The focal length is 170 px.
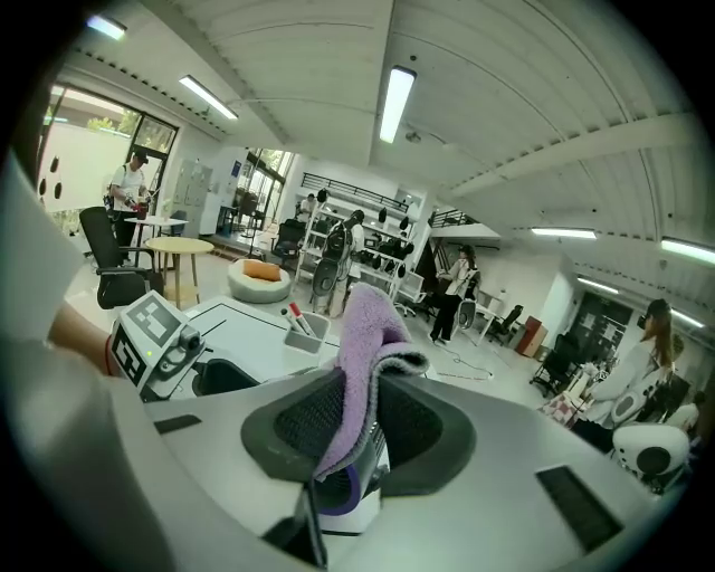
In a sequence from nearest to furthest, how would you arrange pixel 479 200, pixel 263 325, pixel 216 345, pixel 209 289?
1. pixel 216 345
2. pixel 263 325
3. pixel 209 289
4. pixel 479 200

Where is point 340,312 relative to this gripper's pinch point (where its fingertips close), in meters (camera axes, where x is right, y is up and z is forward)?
(-0.320, -0.318, 2.428)

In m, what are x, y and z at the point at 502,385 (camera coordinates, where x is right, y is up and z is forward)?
(2.106, -1.471, 1.869)

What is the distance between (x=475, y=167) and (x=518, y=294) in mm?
3412

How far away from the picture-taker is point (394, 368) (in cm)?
9.4

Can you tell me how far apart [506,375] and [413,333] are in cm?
186.7

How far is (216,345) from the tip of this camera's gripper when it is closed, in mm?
417

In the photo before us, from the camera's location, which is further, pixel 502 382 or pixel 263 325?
pixel 502 382

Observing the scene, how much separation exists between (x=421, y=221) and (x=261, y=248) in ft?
11.892

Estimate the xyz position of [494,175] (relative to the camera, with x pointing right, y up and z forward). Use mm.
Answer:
(1982, 1677, 1846)

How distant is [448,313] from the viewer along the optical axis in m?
2.606

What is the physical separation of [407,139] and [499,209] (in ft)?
8.796

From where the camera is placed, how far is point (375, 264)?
3120 millimetres

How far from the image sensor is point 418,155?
7.926 ft

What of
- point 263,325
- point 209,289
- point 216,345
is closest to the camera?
point 216,345

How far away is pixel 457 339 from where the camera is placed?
302.3cm

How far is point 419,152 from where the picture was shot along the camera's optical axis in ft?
7.545

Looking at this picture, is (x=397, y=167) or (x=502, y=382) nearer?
(x=502, y=382)

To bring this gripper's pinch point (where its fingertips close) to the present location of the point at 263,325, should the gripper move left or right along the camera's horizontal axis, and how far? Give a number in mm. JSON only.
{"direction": "left", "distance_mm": 294}

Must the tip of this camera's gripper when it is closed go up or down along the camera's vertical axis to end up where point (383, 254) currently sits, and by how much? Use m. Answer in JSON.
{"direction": "up", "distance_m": 0.684}

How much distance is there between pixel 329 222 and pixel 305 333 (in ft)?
9.942

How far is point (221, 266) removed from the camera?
102.39 inches

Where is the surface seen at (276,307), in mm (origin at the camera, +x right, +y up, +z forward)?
(-1156, -269, 2135)

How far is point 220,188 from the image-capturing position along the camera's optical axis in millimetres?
3256

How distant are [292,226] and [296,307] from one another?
3.435 m

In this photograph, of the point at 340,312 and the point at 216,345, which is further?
the point at 340,312

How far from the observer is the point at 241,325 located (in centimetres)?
42.6
